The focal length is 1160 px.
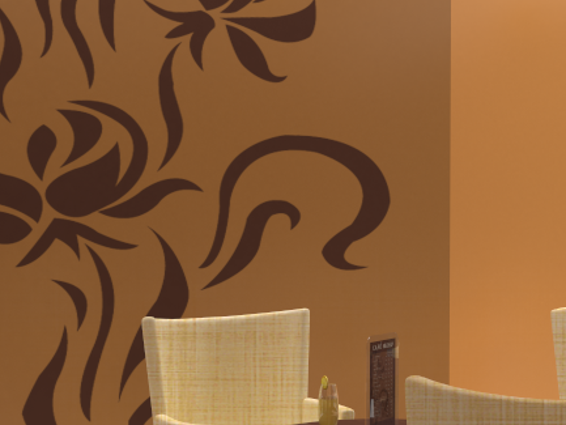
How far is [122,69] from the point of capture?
4.79m

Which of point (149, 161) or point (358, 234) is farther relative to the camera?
point (358, 234)

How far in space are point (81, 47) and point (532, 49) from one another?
2247 millimetres

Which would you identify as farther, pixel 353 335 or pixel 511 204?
pixel 511 204

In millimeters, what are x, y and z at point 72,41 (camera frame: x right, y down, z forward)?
(-849, -691, 4706)

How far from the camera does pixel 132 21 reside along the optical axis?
481 cm

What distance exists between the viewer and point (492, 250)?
5.55 meters

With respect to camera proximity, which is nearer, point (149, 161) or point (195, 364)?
point (195, 364)

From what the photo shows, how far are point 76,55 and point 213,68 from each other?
592 mm

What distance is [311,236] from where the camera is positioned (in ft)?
16.9

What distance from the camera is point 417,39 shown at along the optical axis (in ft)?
17.7

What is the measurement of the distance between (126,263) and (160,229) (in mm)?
202

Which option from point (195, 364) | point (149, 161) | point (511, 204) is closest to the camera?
point (195, 364)

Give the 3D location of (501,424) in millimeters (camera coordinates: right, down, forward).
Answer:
(470, 456, 2483)

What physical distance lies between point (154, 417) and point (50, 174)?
3.79ft

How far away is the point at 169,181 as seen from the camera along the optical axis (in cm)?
488

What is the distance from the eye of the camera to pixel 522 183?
18.5 feet

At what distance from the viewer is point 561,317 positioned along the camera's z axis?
467 cm

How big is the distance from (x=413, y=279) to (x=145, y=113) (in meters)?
1.48

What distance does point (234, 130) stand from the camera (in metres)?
5.00

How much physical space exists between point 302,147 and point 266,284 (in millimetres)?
628

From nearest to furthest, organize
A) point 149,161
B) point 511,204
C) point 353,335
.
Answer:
point 149,161 < point 353,335 < point 511,204

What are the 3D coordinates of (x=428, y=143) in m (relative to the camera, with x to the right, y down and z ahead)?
(0.68, -0.32, 5.40)
